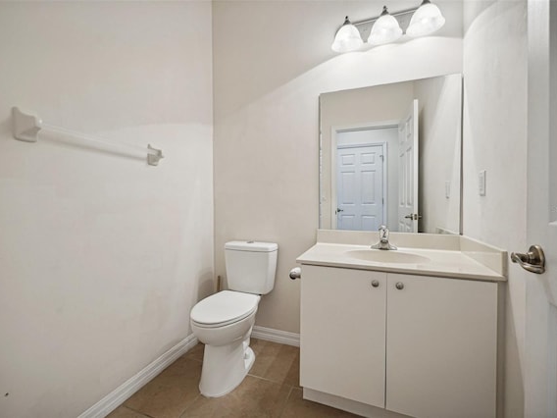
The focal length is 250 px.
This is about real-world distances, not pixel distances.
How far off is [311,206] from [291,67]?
40.6 inches

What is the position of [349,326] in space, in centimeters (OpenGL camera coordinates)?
(34, -57, -123)

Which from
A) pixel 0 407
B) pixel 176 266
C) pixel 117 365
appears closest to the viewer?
pixel 0 407

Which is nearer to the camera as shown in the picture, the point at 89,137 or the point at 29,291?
the point at 29,291

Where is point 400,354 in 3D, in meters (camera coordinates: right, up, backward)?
(0.55, -0.66, -1.15)

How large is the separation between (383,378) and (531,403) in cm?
63

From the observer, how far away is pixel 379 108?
5.45ft

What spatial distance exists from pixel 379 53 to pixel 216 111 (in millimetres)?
1258

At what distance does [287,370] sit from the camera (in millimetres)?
1620

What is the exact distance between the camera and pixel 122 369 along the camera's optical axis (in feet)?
4.38

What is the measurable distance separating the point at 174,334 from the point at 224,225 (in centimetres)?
85

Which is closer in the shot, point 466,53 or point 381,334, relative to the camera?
point 381,334

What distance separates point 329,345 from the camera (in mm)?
1266

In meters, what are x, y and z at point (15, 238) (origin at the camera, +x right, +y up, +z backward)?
(-0.99, -0.11, -0.92)

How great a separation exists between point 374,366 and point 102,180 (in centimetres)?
159

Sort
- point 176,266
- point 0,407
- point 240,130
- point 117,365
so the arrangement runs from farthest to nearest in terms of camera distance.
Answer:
1. point 240,130
2. point 176,266
3. point 117,365
4. point 0,407

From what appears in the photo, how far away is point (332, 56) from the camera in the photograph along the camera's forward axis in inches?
68.9

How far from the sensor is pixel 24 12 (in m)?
0.93

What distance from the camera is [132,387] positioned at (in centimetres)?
138

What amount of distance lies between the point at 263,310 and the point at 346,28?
2055 millimetres

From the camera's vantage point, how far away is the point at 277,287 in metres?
1.93

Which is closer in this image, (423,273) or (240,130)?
(423,273)

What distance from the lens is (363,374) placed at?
1.21 meters
